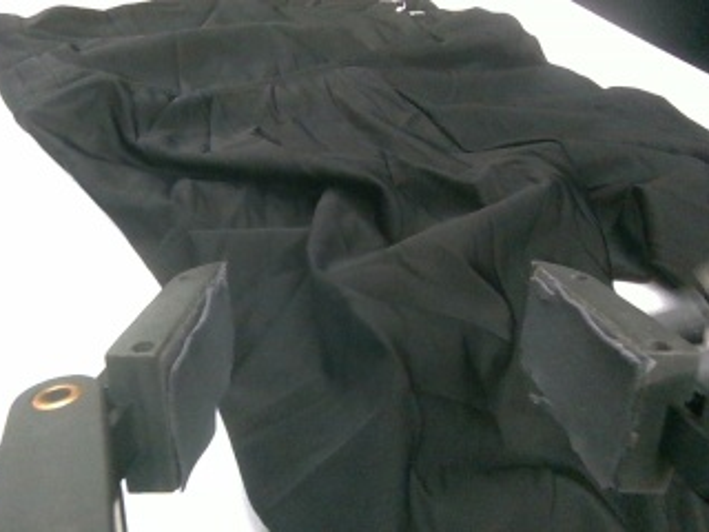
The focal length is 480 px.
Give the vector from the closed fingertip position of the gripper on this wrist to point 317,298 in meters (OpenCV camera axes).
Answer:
(-0.018, 0.005, 0.066)

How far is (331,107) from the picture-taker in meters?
0.280

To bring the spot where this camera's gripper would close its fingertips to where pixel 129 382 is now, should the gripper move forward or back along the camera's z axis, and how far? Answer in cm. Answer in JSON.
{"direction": "back", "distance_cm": 4.8}

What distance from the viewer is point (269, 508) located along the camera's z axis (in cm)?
12.8

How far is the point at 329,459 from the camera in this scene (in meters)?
0.135

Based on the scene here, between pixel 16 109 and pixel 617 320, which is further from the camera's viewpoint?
pixel 16 109

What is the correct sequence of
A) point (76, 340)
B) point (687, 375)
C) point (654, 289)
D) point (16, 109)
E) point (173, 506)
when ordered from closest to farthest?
point (687, 375) < point (173, 506) < point (76, 340) < point (16, 109) < point (654, 289)

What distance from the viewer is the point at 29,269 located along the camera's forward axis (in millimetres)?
164

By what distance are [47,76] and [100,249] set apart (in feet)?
0.360

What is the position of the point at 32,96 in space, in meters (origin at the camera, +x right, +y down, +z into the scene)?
(-0.150, -0.079, 0.213)

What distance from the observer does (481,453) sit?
0.159m

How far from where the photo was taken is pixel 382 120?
0.282 m

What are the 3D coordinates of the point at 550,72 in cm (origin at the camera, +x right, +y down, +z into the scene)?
(14.5, -14.4, 36.3)

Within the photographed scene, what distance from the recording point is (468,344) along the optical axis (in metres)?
0.185

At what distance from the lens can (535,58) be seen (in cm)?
36.8

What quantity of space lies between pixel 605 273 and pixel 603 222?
0.032 meters

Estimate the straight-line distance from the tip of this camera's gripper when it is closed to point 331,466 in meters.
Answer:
0.055

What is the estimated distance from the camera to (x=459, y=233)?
20.8 cm

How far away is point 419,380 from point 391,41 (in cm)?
26.6

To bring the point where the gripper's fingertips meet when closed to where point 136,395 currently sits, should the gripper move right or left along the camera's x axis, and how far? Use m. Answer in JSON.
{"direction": "left", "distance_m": 0.035}

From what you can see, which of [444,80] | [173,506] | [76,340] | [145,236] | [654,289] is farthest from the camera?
[444,80]

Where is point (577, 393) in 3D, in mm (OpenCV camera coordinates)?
(37, 21, 82)

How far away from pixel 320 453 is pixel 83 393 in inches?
3.39

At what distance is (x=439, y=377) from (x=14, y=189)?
0.182 m

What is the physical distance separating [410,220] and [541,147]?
0.110 meters

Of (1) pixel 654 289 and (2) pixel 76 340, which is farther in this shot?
(1) pixel 654 289
